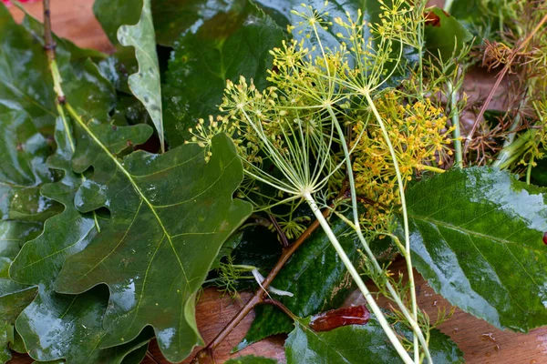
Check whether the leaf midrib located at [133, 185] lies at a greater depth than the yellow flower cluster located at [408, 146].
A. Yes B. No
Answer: A.
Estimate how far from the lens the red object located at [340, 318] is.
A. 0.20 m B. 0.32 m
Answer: B.
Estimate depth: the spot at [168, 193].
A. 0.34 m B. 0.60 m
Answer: A.
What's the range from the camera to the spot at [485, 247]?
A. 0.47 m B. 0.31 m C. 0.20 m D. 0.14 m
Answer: B.
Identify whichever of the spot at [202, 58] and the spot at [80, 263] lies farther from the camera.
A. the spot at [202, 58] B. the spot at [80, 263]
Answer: A.
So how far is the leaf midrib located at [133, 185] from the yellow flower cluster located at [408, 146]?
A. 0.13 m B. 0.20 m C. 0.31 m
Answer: A.
